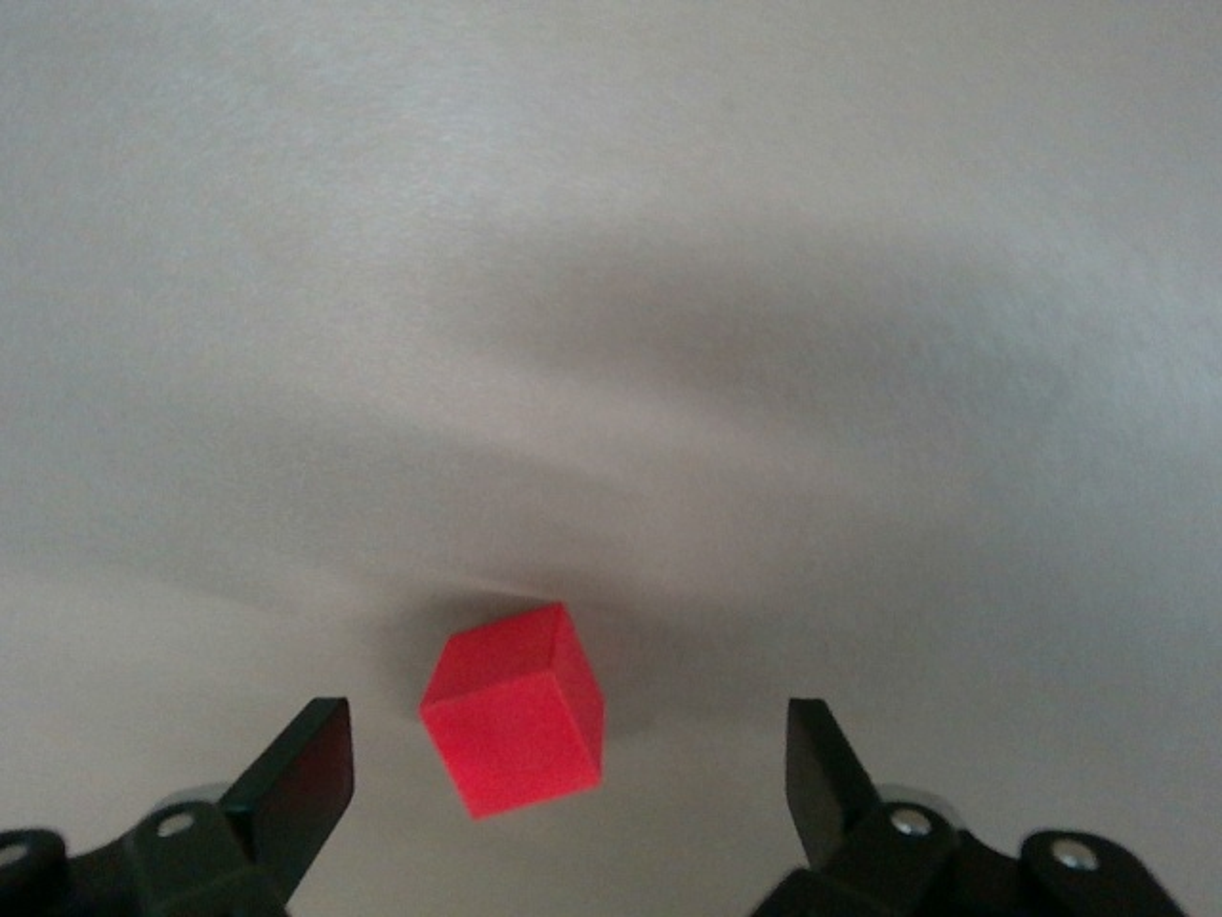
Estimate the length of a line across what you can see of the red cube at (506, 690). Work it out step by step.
True span ≈ 4.2 cm
Endpoints: (486, 626), (542, 801)
Span in pixels = √((542 - 486)² + (801 - 626)²) = 184 px
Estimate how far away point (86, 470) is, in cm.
17.8
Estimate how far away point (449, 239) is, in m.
0.160
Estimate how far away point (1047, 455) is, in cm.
16.9
